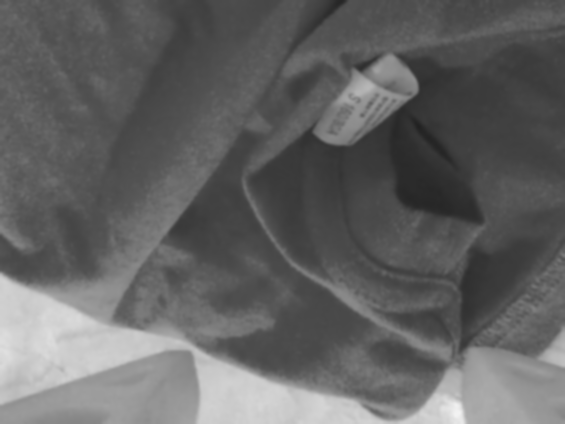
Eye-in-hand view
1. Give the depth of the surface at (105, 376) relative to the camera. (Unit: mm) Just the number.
83
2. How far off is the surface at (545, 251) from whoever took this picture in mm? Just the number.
142
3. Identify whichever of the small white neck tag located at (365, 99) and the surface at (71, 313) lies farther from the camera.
surface at (71, 313)
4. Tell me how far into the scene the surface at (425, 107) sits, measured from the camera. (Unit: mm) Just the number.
147
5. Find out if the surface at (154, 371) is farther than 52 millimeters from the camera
yep
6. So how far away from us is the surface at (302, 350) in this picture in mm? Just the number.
170
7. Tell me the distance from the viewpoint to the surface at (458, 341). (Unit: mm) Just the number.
153
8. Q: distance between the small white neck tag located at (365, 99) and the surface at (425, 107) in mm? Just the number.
27
